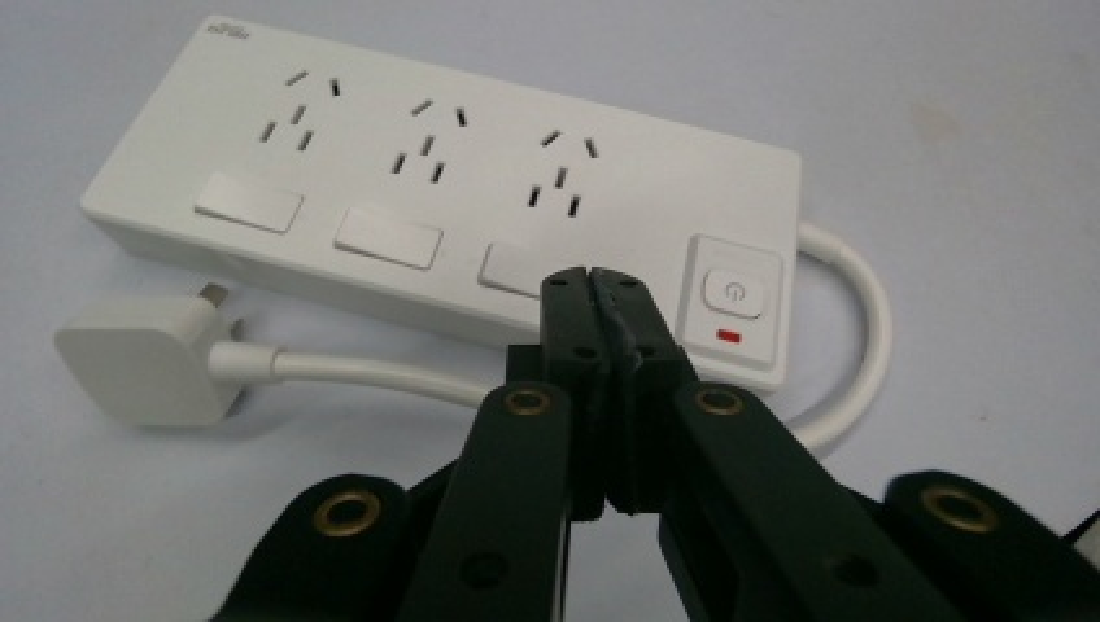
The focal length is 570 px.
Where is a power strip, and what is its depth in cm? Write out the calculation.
Pixel: (382, 185)
Edges: (132, 126), (789, 282)
Apparent size = sqrt((789 - 132)^2 + (282 - 126)^2) = 675 px
True size ≈ 21.2 cm
Depth = focal length * true size / apparent size = 570 * 21.2 / 675 = 17.9 cm
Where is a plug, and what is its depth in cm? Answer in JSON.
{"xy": [136, 343], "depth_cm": 14.1}
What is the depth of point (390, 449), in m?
0.169
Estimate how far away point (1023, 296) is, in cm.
20.2
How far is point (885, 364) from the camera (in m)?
0.179
